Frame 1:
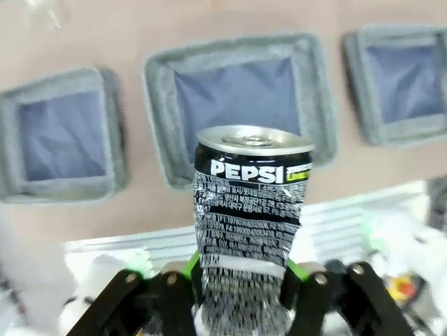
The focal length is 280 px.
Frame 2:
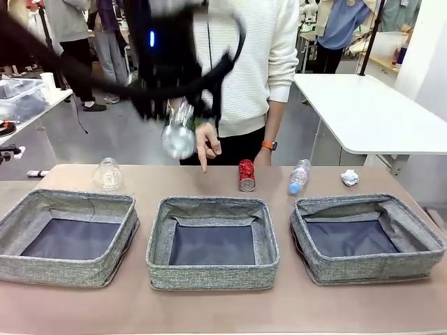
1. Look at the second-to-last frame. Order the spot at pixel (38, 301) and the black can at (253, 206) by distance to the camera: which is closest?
black can at (253, 206)
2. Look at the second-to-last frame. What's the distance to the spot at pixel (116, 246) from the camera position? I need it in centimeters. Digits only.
67
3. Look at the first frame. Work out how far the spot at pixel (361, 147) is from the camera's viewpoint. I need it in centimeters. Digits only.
49
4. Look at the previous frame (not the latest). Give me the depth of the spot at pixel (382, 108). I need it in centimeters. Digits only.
47
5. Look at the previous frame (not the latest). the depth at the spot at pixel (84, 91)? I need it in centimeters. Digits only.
45
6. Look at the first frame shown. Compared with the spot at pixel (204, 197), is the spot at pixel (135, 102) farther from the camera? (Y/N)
Y
